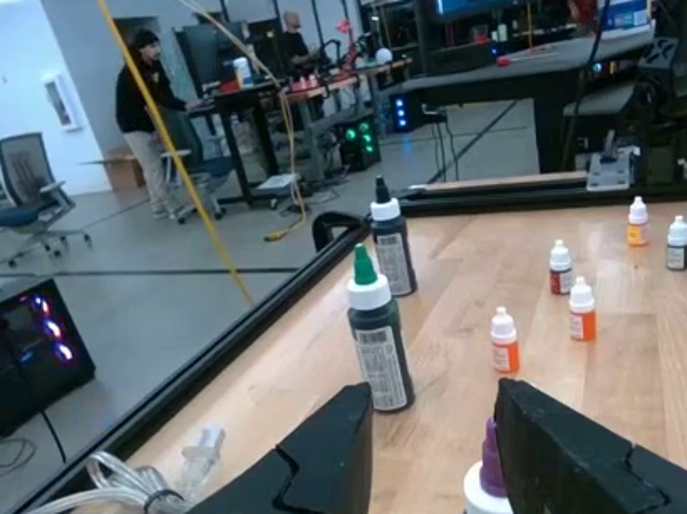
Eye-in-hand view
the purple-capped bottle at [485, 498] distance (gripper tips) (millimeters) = 124
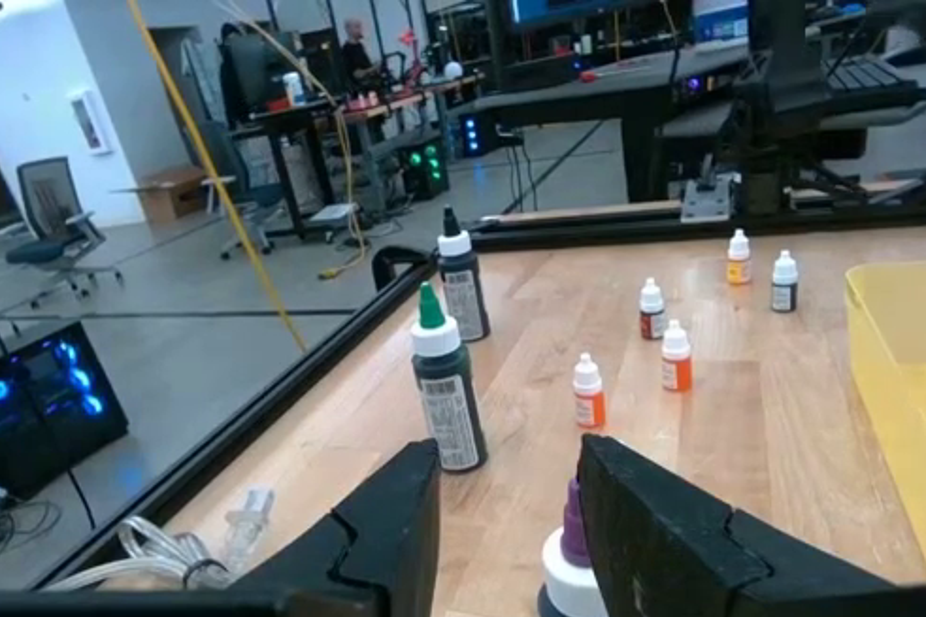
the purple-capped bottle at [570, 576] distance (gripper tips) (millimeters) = 123
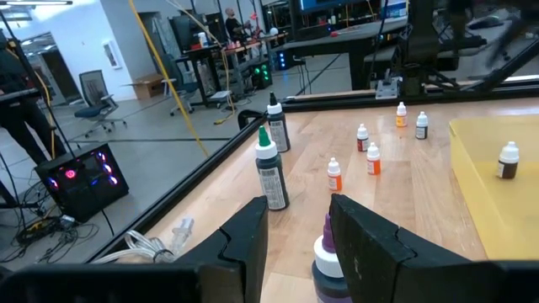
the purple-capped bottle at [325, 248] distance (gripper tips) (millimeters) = 123
